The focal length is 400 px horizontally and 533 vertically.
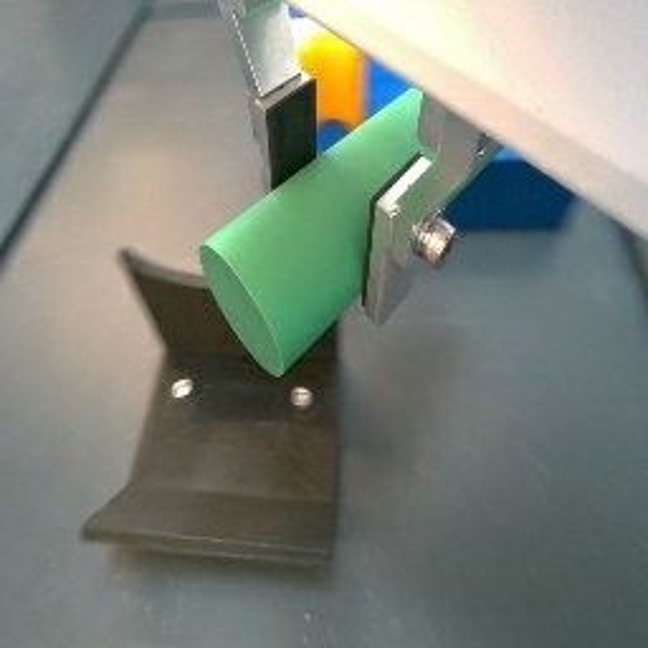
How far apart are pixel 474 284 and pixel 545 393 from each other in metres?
0.073

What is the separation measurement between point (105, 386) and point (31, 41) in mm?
311

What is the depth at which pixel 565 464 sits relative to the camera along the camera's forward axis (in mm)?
224

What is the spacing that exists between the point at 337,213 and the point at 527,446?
0.177 meters

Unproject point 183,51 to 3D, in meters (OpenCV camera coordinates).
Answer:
(-0.157, -0.241, 0.463)

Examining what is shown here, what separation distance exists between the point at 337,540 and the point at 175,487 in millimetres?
94

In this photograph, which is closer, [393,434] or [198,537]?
[198,537]

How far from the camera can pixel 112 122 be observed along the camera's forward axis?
15.97 inches

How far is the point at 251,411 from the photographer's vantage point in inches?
9.57

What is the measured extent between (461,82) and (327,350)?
19.1 centimetres

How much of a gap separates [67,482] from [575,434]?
12.04 inches

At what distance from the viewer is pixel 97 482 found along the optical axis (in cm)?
23.7

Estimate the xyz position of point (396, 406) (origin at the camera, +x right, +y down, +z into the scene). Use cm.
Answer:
(5.0, 3.9, 24.7)

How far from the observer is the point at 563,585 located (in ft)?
0.647

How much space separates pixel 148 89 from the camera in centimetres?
43.1

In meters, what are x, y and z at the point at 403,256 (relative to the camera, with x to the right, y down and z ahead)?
(0.025, -0.014, 0.113)

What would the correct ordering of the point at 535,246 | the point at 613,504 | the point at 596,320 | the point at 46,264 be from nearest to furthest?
the point at 613,504
the point at 596,320
the point at 535,246
the point at 46,264

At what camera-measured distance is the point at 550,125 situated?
5.9 cm

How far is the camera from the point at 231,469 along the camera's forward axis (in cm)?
22.7

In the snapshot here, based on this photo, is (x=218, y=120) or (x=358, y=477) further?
(x=218, y=120)

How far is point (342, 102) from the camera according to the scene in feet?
0.941

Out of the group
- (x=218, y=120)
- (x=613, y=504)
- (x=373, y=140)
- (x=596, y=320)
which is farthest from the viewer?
(x=218, y=120)

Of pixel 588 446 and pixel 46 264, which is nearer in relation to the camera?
pixel 588 446
